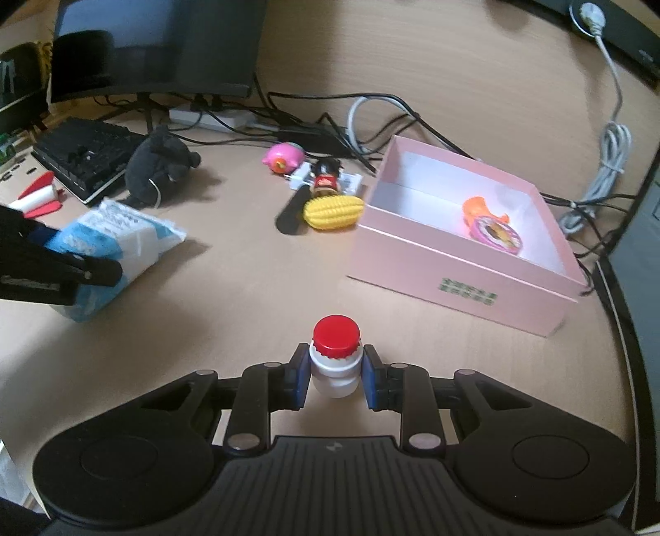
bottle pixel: (335, 357)
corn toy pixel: (333, 211)
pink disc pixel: (497, 233)
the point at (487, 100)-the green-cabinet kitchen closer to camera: Can't see any green-cabinet kitchen.
